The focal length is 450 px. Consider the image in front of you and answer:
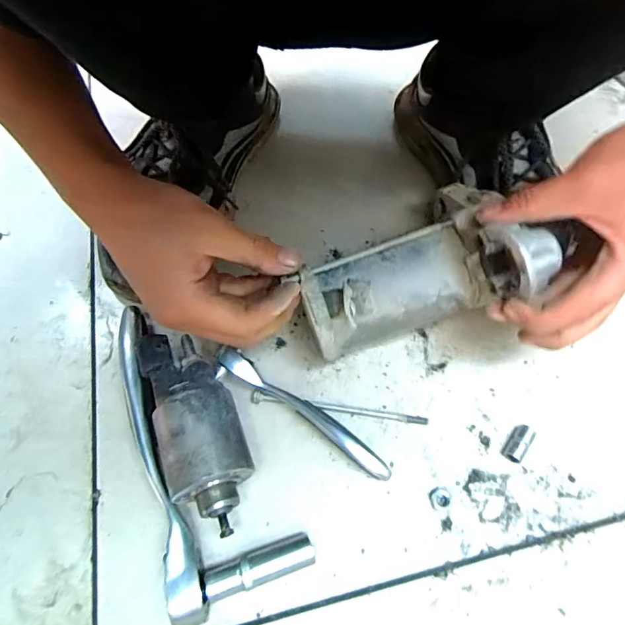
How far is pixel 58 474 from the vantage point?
0.305 m

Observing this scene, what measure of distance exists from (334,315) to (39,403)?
225mm

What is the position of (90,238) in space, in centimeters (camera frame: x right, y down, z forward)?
(-19.8, -6.6, 40.4)

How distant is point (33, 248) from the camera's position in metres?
0.405

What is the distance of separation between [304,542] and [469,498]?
113 millimetres

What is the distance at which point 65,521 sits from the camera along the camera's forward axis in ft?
0.957

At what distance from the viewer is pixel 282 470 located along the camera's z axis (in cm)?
30.9

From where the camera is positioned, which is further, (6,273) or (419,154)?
(419,154)

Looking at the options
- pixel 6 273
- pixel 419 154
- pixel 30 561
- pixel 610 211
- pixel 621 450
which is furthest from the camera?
pixel 419 154

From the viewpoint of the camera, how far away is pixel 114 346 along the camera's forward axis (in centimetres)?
35.3

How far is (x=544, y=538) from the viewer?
28.8 cm

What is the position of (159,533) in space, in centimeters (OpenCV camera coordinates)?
(-9.7, 14.0, 28.6)

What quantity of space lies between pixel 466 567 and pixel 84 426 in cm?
27.2

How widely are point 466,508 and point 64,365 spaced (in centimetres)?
30.8

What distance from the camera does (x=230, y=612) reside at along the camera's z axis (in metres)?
0.265

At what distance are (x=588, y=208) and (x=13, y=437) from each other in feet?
1.289

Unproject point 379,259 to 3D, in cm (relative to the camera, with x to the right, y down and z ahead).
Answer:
(4.4, -3.5, 29.9)

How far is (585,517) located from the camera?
293 mm

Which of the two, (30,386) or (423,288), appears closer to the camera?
(423,288)

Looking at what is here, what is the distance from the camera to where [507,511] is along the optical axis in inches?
11.66

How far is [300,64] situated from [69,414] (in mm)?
405

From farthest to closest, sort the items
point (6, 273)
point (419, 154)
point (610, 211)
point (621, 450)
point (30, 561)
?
point (419, 154)
point (6, 273)
point (621, 450)
point (30, 561)
point (610, 211)
